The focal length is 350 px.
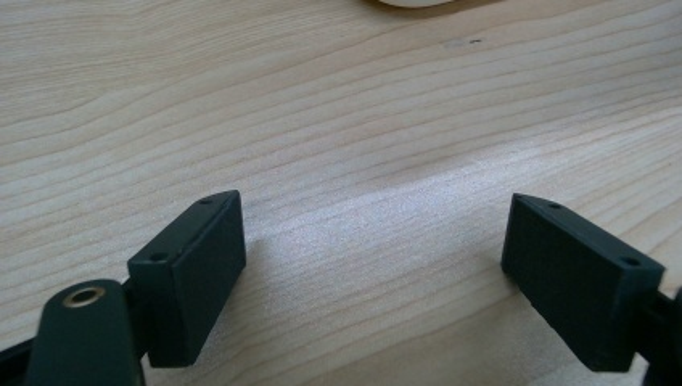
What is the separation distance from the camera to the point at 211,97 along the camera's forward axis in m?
0.137

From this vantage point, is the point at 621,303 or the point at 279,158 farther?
the point at 279,158

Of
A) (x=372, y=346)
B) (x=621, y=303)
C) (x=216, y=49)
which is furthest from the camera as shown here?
(x=216, y=49)

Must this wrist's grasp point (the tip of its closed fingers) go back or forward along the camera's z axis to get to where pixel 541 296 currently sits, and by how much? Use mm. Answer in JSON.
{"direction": "back", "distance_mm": 34}

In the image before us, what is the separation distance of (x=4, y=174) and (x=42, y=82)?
0.043m

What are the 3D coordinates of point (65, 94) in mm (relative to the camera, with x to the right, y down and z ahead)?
(-110, -39, 137)

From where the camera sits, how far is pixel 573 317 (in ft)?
0.230

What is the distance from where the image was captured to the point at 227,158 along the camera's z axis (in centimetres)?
12.4

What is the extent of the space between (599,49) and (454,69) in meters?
0.066

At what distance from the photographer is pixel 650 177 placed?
120mm

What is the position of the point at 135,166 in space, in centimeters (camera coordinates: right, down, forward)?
(-7.2, -0.9, 12.3)

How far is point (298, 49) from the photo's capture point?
0.150 metres

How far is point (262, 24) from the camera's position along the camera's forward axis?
0.514 ft

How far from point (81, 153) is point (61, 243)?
0.034 meters

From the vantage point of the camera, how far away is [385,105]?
0.135 meters

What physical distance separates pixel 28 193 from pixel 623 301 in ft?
0.546

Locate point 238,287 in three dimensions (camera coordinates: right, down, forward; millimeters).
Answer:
(-31, 28, 104)

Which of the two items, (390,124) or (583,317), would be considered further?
(390,124)

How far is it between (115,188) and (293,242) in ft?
0.213

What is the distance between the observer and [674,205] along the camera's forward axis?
0.115m

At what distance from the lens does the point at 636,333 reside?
6.2cm

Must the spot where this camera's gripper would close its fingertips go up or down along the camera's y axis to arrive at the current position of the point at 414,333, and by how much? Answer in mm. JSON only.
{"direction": "down", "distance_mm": 32}

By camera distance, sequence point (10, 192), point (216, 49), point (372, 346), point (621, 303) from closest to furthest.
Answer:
point (621, 303), point (372, 346), point (10, 192), point (216, 49)

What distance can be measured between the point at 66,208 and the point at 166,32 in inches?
3.42

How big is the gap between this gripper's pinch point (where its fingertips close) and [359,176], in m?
0.016

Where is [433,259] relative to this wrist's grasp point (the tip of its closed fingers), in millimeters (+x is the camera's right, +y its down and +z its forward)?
(19, 13, -5)
